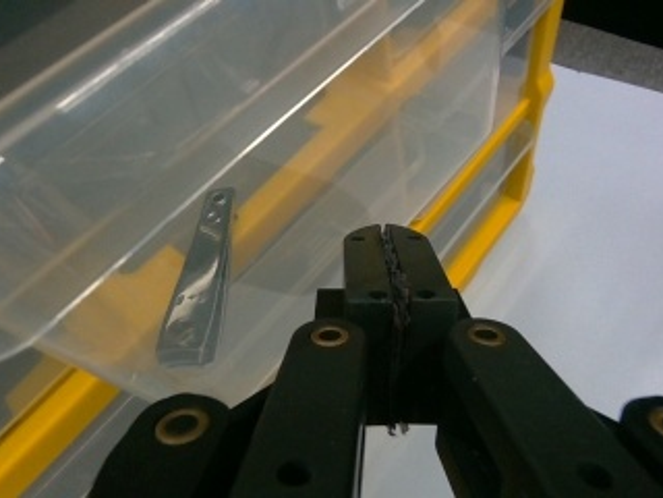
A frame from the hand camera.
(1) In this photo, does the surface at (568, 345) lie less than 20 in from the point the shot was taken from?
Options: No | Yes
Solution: Yes
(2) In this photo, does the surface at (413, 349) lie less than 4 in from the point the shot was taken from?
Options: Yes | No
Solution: Yes
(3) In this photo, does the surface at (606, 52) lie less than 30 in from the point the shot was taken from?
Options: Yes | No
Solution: No
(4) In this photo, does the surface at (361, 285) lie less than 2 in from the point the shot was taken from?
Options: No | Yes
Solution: No
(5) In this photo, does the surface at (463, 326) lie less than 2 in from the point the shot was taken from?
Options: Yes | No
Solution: No
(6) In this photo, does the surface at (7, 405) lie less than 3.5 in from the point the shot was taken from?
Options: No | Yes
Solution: No
